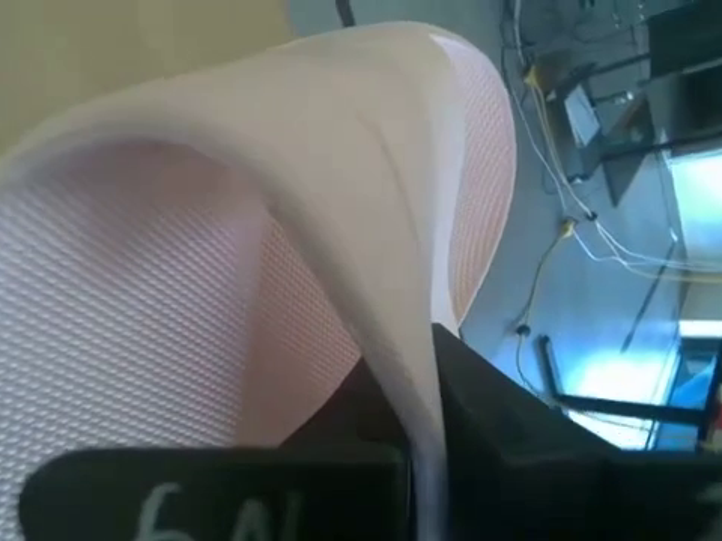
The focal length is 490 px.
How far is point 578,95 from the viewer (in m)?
2.738

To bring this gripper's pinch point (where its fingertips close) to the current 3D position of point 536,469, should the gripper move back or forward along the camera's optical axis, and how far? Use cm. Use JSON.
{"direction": "back", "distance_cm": 6.3}

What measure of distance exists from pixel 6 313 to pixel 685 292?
4969mm

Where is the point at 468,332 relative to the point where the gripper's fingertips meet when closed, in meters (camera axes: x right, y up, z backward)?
(0.439, -0.242, -1.954)

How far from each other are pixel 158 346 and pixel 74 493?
79 mm

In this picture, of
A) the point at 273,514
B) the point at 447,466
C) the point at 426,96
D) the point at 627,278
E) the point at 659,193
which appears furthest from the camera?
the point at 659,193

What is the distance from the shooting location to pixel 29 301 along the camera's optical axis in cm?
9.1

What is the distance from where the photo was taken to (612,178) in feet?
10.667

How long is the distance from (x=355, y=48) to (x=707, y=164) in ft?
14.284

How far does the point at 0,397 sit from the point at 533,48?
3029 mm

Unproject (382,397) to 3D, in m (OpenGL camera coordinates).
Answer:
(0.003, -0.018, -0.069)

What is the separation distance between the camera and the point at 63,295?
0.095 m

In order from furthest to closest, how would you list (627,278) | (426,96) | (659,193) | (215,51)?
(659,193) > (627,278) > (215,51) > (426,96)

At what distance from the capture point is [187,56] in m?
0.316

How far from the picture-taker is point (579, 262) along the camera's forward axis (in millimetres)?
2917

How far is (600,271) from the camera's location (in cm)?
313.8

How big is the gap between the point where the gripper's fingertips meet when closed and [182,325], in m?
0.052

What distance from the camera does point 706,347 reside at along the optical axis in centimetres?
408.2

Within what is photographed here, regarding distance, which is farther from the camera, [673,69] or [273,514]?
[673,69]

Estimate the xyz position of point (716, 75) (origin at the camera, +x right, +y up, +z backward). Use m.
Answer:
(1.886, 1.033, -2.591)

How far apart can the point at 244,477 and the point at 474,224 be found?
140 mm

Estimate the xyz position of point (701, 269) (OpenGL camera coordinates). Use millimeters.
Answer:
(2788, 7, -4010)

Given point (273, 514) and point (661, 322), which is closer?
point (273, 514)

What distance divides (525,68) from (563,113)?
34.4 cm

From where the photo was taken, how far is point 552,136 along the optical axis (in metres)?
2.724

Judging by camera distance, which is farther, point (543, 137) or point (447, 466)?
point (543, 137)

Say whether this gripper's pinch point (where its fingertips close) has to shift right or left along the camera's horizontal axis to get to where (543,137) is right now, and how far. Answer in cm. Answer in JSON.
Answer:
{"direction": "right", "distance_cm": 97.9}
